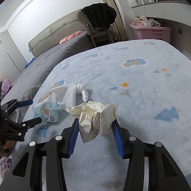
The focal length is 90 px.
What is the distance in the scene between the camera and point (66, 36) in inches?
70.52

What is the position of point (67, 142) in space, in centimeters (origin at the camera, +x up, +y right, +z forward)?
(-4.1, -2.5, 7.0)

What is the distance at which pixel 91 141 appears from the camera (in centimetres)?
14.8

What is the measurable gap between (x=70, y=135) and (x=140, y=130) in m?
0.11

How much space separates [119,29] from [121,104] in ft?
6.49

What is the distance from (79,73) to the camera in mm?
332

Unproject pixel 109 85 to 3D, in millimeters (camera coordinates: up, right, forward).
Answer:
(26, 35, 231)

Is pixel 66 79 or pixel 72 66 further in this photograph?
pixel 72 66

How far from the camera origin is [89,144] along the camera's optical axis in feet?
0.48

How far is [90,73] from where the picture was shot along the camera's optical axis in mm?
306

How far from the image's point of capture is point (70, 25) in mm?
1597

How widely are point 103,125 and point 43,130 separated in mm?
190

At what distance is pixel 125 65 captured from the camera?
0.27 meters

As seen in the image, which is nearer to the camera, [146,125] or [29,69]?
[146,125]

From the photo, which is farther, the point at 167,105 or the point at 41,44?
the point at 41,44

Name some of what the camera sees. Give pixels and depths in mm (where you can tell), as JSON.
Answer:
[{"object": "white bag", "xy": [69, 94], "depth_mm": 222}, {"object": "wipes pack", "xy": [46, 112], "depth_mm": 203}, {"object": "pink storage box", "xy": [150, 32], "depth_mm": 673}, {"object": "grey bed", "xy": [50, 58], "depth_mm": 654}, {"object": "crumpled paper ball", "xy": [95, 116], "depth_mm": 108}, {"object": "black garment", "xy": [97, 16]}]

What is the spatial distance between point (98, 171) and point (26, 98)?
50.8 cm

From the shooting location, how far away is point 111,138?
140 millimetres
